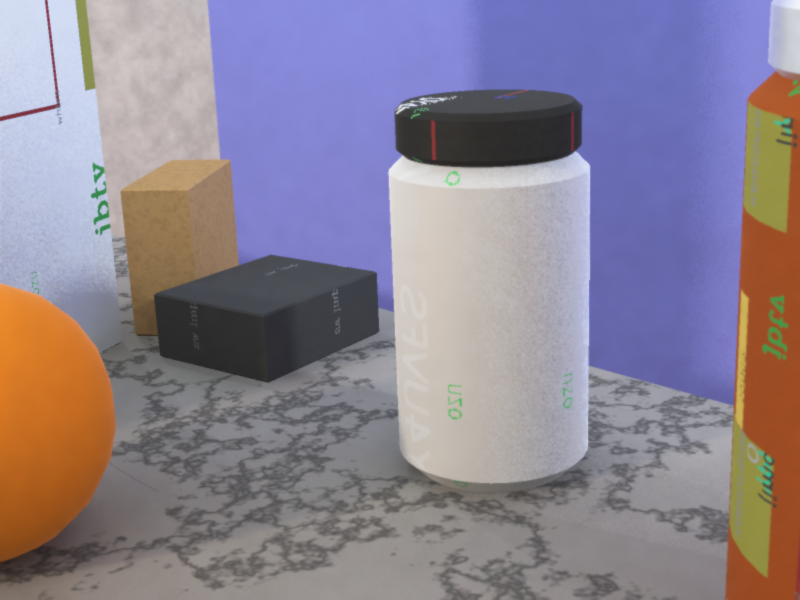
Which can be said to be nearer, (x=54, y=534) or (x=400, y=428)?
(x=54, y=534)

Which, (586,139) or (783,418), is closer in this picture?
(783,418)

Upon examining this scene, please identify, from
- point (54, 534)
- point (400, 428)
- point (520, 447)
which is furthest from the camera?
point (400, 428)

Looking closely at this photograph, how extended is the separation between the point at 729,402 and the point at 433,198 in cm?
33.3

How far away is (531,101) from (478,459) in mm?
106

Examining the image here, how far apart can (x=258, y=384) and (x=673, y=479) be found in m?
0.168

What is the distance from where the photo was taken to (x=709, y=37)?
58.6 cm

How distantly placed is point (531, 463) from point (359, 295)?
16.2 cm

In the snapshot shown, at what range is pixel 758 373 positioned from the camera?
0.232 meters

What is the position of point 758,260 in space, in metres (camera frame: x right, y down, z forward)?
(0.067, -0.007, 0.228)

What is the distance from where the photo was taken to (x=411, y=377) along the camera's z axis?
1.210ft

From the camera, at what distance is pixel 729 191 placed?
1.961 ft

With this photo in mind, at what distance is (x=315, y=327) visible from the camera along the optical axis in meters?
0.487

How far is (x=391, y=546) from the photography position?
34.1 centimetres

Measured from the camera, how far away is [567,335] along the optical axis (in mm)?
359

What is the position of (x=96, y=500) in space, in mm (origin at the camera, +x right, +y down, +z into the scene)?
(-93, 62, 377)

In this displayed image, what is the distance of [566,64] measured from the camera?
2.138 ft
